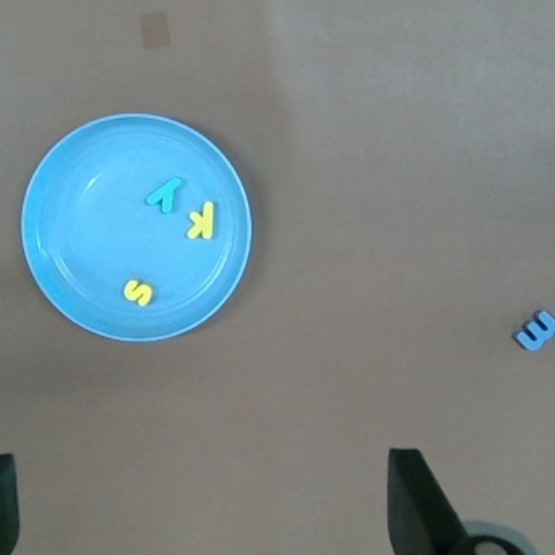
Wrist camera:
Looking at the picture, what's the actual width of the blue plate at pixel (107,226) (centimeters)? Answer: 19.7 centimetres
